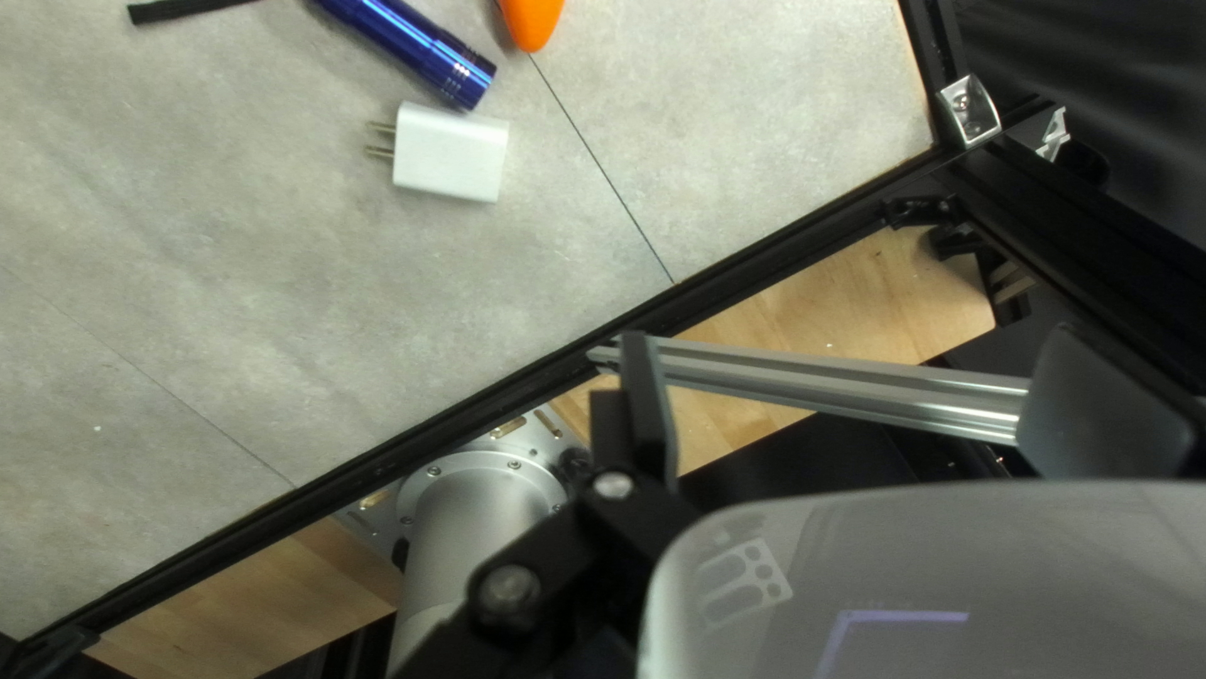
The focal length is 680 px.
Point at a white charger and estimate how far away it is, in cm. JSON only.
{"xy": [446, 154], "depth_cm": 32.5}
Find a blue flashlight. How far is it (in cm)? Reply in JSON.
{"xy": [462, 85], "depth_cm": 31.2}
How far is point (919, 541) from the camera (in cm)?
7.6
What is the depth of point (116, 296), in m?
0.383
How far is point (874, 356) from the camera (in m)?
0.449
